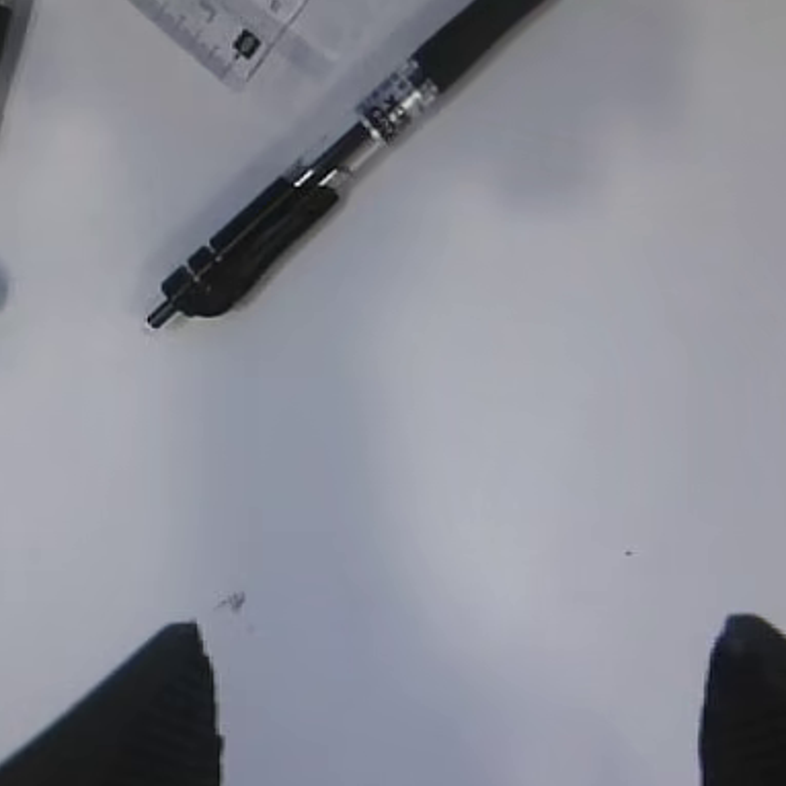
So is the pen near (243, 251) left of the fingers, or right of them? left
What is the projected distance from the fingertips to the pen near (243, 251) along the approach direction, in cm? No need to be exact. ~15 cm
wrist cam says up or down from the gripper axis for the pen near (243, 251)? up
